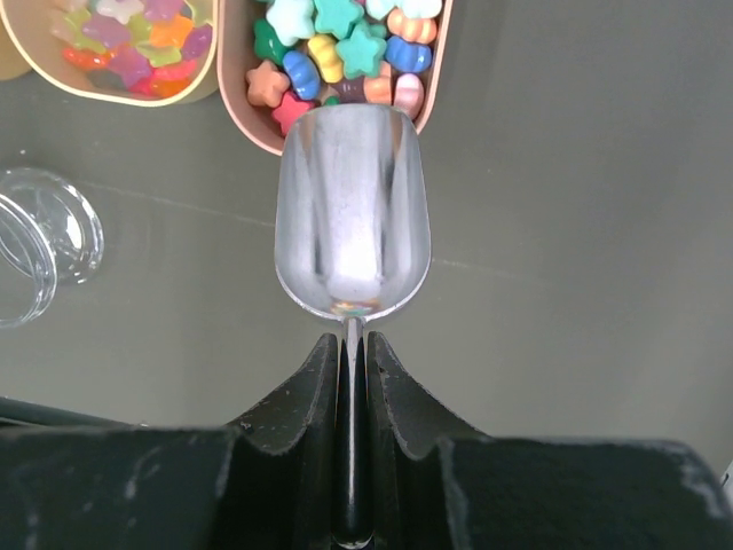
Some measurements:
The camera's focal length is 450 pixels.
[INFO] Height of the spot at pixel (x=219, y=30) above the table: 4.3 centimeters
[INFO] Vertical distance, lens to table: 26.7 centimeters
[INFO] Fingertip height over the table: 13.6 centimeters
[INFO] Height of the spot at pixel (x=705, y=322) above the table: 0.0 centimeters
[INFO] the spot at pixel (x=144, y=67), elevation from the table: 2.0 centimeters
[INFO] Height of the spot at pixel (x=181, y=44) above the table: 2.4 centimeters
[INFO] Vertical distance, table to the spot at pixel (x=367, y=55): 2.7 centimeters
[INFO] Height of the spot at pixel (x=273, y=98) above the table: 2.0 centimeters
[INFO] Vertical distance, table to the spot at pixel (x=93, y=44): 2.1 centimeters
